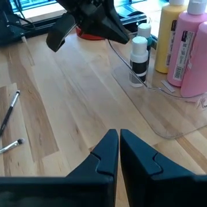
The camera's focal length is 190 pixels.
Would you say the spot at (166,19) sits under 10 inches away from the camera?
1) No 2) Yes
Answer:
1) No
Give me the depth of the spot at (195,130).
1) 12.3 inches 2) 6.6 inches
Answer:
1) 12.3 inches
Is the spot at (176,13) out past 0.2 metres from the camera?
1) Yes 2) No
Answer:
1) Yes
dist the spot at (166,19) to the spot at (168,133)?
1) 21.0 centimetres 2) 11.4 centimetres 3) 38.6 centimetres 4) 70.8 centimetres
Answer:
1) 21.0 centimetres
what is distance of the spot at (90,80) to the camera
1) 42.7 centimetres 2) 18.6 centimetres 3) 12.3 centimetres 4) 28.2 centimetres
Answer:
1) 42.7 centimetres
